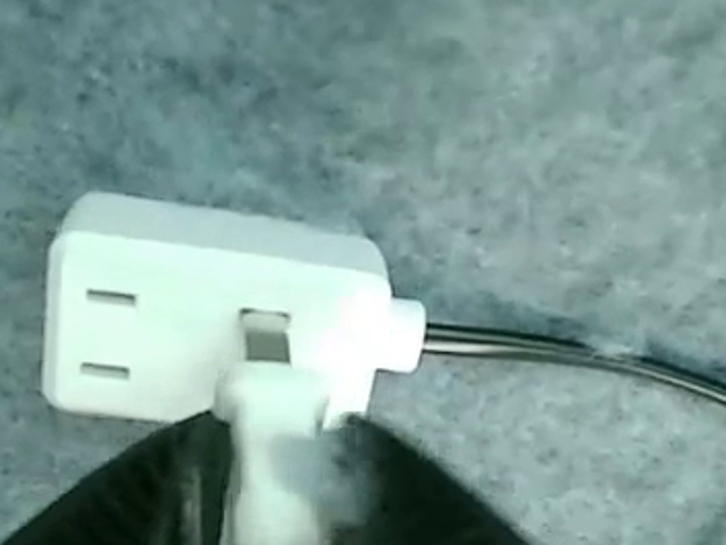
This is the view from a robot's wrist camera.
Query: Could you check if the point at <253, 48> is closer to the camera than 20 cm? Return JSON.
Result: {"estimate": true}
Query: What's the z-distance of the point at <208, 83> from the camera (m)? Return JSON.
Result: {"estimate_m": 0.103}
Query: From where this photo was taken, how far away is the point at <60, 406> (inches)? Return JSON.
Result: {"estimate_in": 5.1}
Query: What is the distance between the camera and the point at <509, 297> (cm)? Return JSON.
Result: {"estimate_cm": 12.1}
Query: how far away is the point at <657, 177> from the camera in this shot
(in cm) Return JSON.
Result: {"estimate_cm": 11.2}
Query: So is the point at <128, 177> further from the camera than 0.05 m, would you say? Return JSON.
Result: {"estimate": true}
